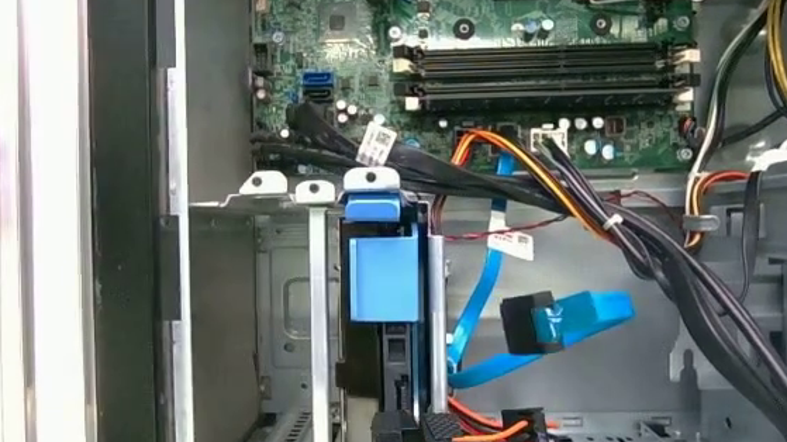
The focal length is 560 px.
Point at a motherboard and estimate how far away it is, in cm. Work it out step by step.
Position in the image: (424, 10)
Opposite edges: (254, 26), (693, 26)
Apparent size = 693 - 254 = 439 px
True size ≈ 24.3 cm
Depth = focal length × true size / apparent size = 560 × 24.3 / 439 = 31.0 cm
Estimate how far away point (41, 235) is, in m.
0.348
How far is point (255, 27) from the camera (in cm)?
31.8
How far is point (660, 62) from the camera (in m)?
0.296
